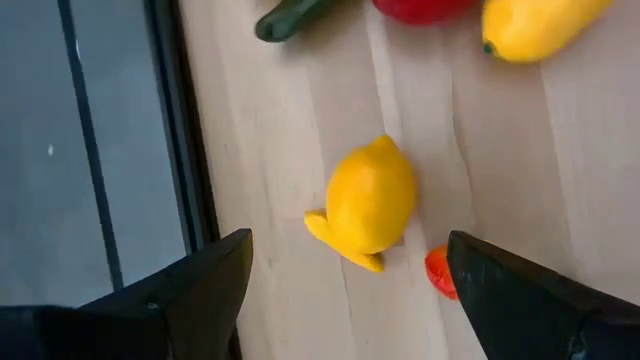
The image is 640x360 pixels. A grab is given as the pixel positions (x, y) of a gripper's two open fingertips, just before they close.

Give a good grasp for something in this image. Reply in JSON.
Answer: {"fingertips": [[325, 164], [408, 253]]}

